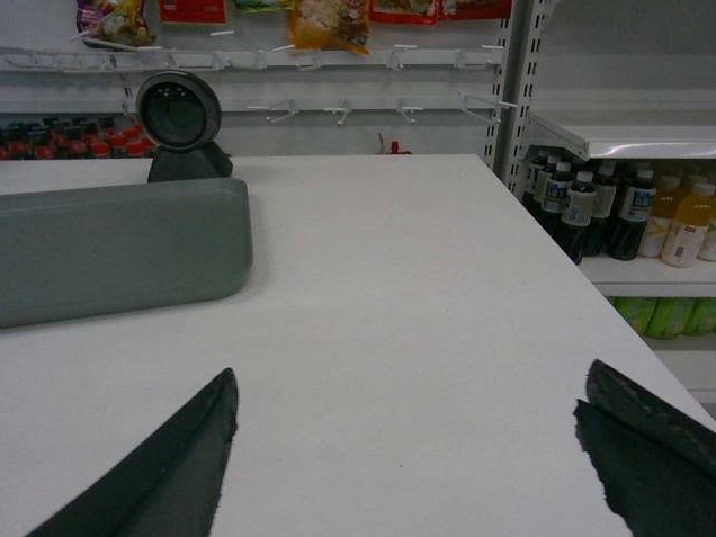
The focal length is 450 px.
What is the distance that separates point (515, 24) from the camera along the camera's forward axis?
103.8 cm

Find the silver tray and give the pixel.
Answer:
[116,248]

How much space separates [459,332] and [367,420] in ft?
0.33

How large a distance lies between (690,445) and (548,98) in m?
1.19

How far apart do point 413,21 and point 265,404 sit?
98.5 cm

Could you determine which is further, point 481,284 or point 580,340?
point 481,284

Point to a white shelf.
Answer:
(628,139)

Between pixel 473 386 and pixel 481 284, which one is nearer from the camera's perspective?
pixel 473 386

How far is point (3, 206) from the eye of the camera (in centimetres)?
49.2

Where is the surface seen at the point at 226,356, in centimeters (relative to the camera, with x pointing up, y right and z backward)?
(-5.7, -8.5, -29.2)

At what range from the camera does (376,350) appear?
11.61 inches

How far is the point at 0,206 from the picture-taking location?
1.614ft

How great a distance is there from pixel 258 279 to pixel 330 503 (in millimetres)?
213

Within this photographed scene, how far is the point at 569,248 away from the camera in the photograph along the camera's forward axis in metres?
0.98

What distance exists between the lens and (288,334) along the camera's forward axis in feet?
1.02

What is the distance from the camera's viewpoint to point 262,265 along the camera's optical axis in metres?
0.40

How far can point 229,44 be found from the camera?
1.03m

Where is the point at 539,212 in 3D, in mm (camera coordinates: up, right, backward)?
(135, 436, -1071)

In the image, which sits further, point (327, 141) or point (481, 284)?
point (327, 141)
